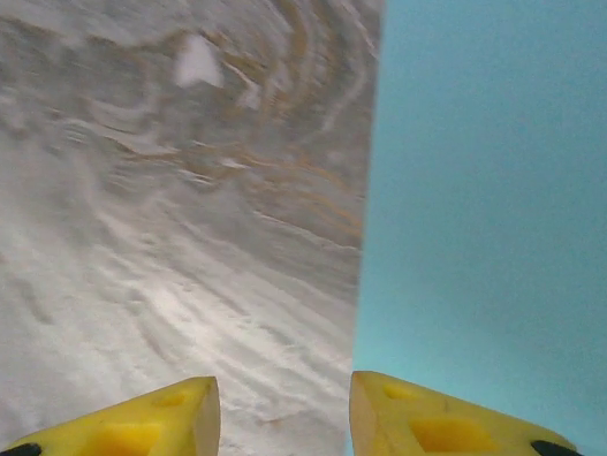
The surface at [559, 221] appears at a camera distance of 4.1 inches.
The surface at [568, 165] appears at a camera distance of 4.0 inches.
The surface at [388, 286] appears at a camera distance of 5.0 inches.
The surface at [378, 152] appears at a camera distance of 4.9 inches.
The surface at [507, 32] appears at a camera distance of 4.1 inches.
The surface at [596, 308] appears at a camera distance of 4.0 inches.
